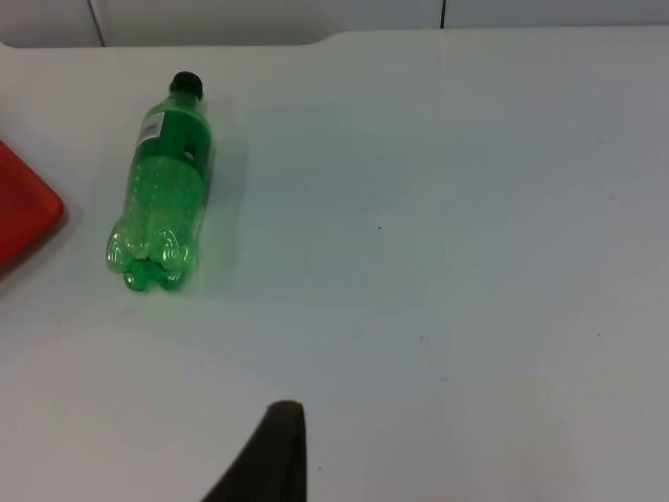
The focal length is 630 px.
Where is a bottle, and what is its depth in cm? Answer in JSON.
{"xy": [152, 248], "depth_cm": 46.6}
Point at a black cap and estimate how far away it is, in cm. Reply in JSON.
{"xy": [184, 83], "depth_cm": 59.9}
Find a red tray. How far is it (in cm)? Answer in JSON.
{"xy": [31, 208], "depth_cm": 55.1}
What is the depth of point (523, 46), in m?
0.693
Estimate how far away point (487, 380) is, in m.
0.436
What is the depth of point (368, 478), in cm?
39.5
